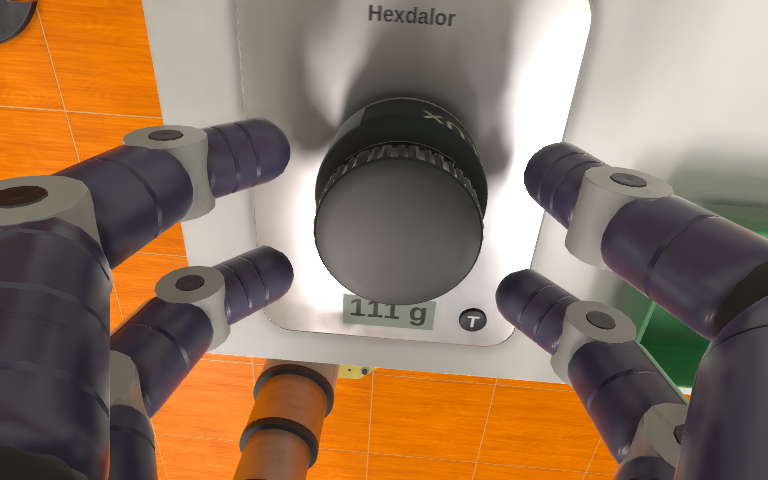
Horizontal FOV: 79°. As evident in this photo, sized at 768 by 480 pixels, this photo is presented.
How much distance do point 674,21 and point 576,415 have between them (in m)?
1.54

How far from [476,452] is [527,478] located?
234mm

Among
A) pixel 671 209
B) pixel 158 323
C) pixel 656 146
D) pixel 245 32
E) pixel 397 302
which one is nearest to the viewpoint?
pixel 671 209

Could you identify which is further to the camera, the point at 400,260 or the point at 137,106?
the point at 137,106

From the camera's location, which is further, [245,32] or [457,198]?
[245,32]

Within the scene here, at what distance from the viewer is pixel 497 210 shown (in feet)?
0.88

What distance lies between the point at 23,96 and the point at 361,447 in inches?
56.61

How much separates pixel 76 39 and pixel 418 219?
118.4cm

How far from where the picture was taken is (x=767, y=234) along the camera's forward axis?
23.5 cm

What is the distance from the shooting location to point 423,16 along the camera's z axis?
22.0cm

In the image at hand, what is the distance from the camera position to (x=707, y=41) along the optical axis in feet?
0.77

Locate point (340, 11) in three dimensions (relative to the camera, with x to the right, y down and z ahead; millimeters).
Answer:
(-21, -108, 221)

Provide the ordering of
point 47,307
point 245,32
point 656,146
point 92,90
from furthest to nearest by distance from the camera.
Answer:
point 92,90
point 656,146
point 245,32
point 47,307

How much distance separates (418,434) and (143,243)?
1636mm

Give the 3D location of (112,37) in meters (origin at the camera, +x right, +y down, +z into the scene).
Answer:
(-0.598, -0.446, 1.034)

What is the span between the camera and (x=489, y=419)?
5.113 ft

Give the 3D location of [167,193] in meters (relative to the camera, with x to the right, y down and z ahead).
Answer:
(-0.064, -0.014, 0.138)

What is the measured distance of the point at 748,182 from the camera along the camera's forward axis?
0.27 m

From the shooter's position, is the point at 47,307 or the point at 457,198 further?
the point at 457,198

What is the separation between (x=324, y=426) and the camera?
1.62 meters

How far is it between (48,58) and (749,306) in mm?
1346

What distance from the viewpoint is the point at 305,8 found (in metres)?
0.22

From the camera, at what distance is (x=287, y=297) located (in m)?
0.31
